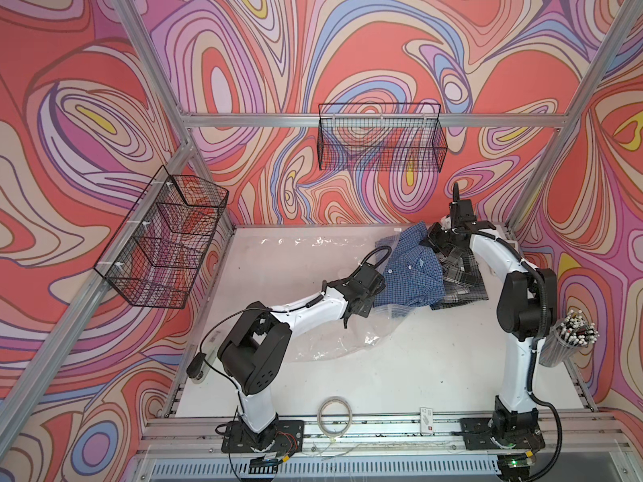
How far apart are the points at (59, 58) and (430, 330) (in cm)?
107.6
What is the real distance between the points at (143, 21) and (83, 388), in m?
0.854
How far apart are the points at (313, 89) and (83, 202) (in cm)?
63.3
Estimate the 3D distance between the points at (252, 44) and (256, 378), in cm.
82.3
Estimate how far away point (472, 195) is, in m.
1.163
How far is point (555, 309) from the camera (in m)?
0.575
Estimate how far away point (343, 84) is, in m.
0.862
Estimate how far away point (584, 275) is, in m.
0.857
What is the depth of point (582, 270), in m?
0.870
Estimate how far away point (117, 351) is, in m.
0.688
